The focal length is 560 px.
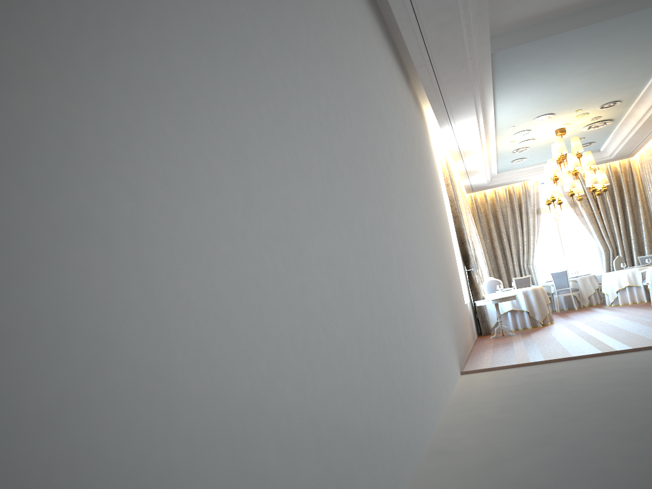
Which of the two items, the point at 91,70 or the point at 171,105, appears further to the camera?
the point at 171,105

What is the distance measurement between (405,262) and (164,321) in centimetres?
369

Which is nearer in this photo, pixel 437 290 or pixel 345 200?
pixel 345 200

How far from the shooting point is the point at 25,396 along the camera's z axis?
89cm

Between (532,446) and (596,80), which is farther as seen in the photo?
(596,80)

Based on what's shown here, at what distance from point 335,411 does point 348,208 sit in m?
1.29

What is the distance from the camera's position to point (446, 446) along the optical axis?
157 inches

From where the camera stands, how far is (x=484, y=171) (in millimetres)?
15232

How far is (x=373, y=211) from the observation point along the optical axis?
3917mm

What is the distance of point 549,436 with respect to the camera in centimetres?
379

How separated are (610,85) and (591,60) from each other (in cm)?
181

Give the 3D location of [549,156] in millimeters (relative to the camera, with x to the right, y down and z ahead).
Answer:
(6371, -2492, 16074)

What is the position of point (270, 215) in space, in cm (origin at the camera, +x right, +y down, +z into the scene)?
(-20, -11, 206)

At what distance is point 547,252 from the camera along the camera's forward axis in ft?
78.5

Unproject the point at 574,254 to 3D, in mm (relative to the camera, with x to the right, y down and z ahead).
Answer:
(10373, 413, 23616)

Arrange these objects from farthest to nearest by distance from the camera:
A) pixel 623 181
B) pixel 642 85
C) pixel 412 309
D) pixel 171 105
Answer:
1. pixel 623 181
2. pixel 642 85
3. pixel 412 309
4. pixel 171 105

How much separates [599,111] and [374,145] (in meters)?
9.82

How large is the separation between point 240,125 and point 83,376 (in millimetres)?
1147

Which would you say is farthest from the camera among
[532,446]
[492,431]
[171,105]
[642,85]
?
[642,85]

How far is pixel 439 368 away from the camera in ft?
17.9

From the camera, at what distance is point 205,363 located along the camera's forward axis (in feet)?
4.67

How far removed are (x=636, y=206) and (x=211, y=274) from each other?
18300 millimetres

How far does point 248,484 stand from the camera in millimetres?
1507
